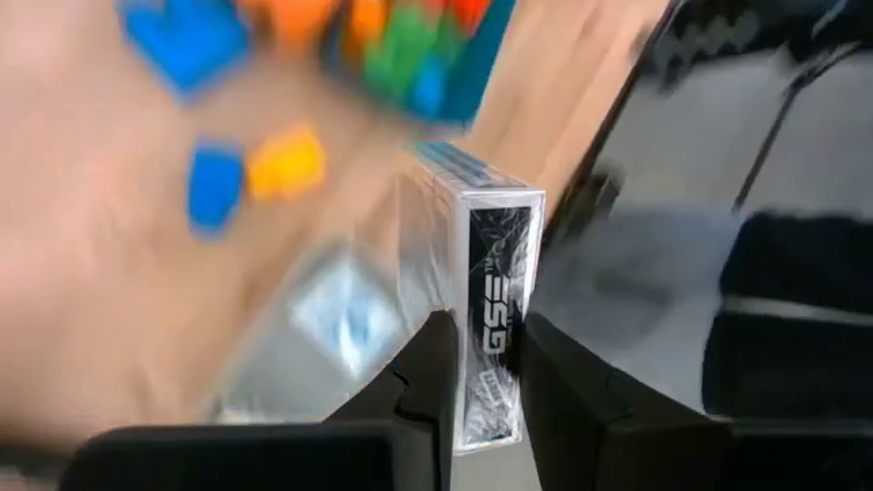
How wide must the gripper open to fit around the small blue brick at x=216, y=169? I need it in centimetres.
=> ~4 cm.
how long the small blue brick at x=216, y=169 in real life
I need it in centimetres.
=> ~7 cm.
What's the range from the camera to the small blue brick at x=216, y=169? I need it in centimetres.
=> ~32 cm.
